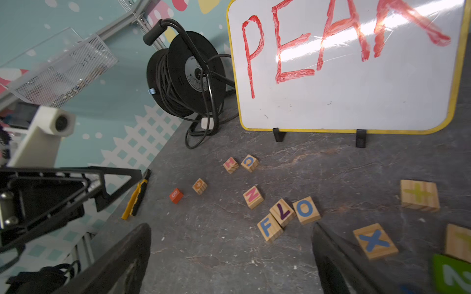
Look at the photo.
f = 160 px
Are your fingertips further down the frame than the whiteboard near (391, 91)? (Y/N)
Y.
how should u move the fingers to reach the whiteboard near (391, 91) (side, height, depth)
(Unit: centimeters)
Right 23.1 cm, up 4.3 cm, forward 18.4 cm.
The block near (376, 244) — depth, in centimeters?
About 19.0 cm.
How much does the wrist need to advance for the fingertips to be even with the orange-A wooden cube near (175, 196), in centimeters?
About 27.1 cm.
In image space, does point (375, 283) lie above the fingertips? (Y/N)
N.
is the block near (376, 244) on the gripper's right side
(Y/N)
Y.
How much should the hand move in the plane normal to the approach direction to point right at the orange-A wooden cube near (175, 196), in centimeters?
Left 15.3 cm, down 23.0 cm.
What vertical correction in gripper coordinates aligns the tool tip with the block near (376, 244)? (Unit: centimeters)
Down 9.6 cm.
